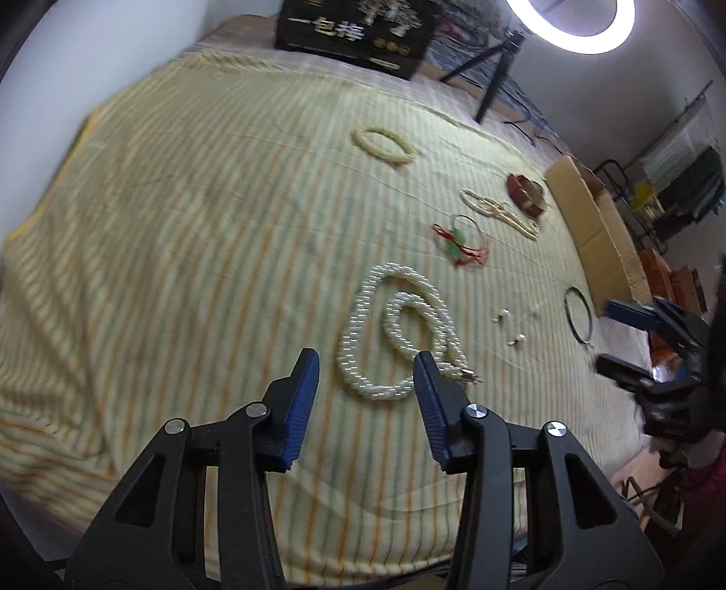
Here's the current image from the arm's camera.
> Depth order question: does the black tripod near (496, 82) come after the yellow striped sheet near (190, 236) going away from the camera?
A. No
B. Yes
B
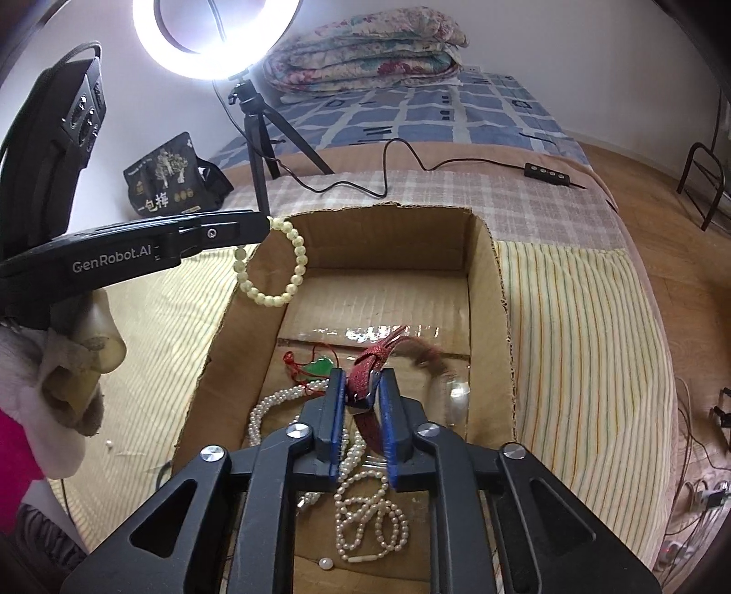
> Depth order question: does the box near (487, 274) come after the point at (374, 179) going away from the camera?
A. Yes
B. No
B
